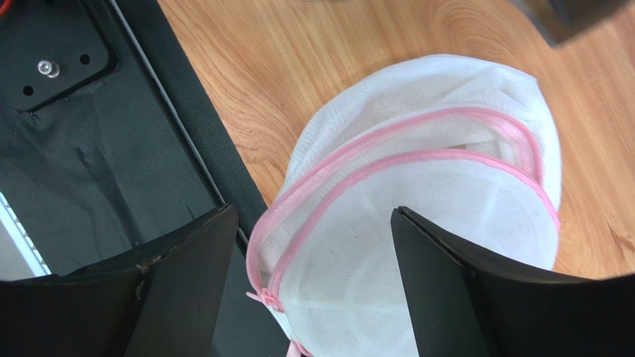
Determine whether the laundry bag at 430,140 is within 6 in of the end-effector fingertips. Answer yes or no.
yes

